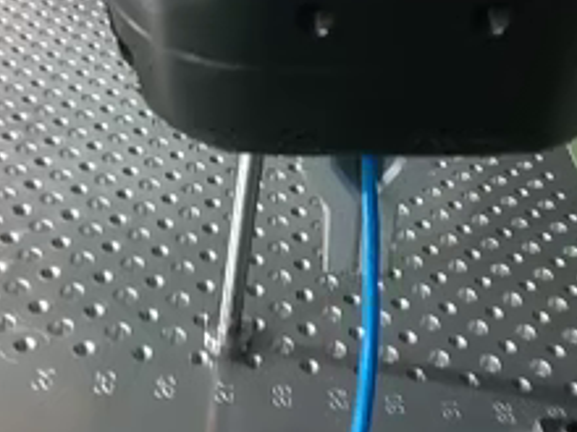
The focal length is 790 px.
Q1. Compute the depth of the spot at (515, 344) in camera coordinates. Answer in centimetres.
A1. 31.5 cm.

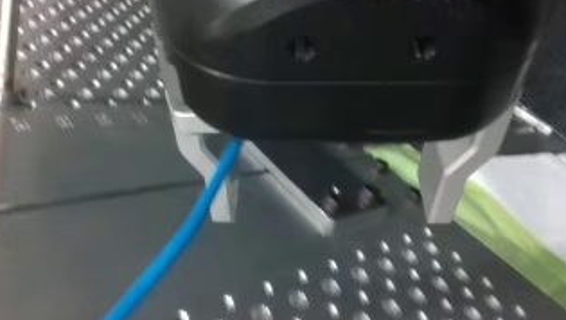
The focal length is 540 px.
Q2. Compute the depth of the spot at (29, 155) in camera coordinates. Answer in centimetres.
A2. 23.6 cm.

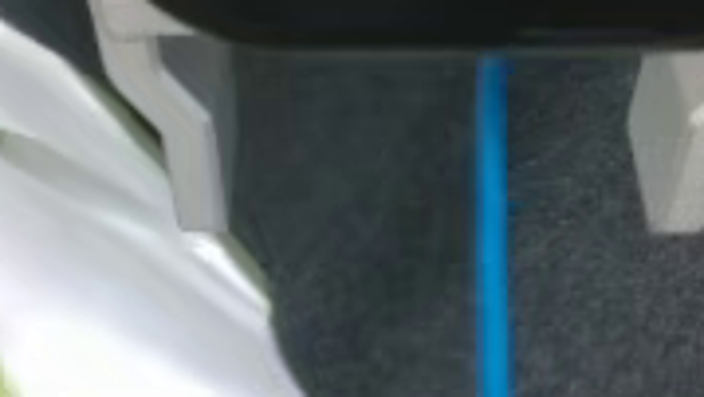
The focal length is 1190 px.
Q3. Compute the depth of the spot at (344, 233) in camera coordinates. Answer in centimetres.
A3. 74.6 cm.

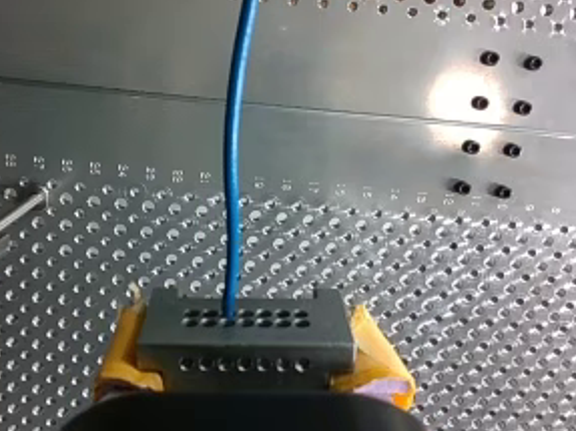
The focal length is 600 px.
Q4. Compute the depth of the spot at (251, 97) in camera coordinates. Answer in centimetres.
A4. 42.5 cm.

